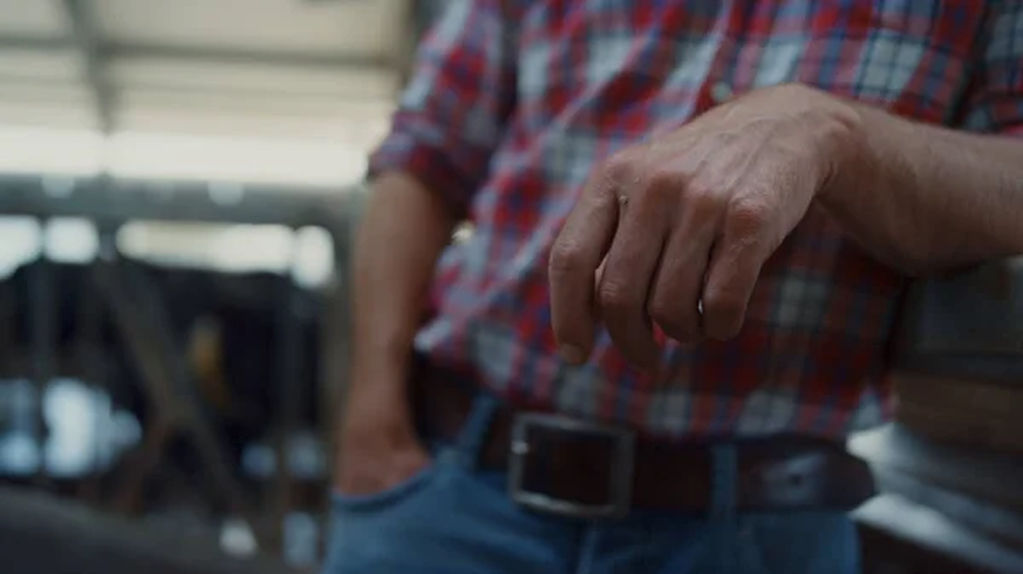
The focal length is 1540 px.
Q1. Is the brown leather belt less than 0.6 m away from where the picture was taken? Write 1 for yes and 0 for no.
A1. 0

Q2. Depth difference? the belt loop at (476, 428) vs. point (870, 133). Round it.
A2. 0.25 m

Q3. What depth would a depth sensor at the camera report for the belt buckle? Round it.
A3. 0.99 m

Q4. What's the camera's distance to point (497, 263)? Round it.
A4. 1.09 m

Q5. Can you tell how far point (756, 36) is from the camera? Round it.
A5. 0.95 m

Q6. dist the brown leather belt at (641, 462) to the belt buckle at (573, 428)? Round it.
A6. 0.05 m

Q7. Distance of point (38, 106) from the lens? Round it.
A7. 1.12 m

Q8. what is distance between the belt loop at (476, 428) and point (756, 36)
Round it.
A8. 0.33 m

